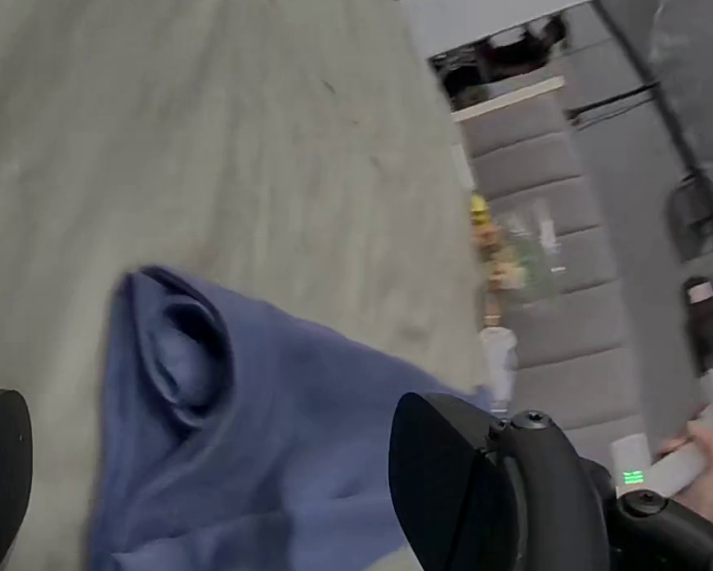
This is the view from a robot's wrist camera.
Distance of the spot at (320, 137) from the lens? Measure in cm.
The depth is 29.3 cm.
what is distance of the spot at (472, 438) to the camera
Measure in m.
0.088 m from the camera.
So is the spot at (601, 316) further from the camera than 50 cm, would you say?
Yes.
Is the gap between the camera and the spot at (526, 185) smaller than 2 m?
Yes.
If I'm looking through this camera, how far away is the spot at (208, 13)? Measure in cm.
Estimated at 19.0 cm.
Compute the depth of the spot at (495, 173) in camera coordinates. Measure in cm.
Approximately 135.2 cm.
